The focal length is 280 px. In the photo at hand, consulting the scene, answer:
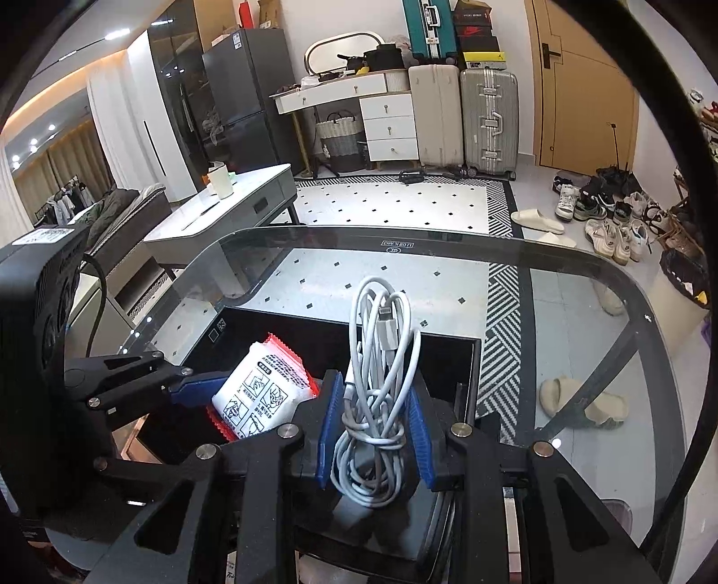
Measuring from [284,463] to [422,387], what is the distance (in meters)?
0.058

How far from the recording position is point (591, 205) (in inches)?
39.51

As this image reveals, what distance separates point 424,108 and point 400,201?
651 millimetres

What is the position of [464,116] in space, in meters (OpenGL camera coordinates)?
(0.537, 1.138, -1.246)

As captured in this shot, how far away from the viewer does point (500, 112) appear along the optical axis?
44.46 inches

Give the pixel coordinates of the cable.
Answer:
(379, 404)

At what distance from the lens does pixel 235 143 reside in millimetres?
1759

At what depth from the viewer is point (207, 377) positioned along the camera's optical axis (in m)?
0.132

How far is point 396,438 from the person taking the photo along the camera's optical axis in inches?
4.25

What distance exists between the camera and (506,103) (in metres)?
1.073

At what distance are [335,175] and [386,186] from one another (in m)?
0.522

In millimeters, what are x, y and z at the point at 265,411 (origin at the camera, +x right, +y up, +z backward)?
(-53, -49, -123)

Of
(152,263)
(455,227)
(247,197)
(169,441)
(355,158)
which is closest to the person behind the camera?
(169,441)

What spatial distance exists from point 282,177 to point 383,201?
56.5 centimetres

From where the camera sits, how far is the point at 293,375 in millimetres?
134

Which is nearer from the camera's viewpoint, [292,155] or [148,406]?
[148,406]

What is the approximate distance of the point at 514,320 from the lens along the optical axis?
0.666 m

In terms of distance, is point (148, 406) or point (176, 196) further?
point (176, 196)
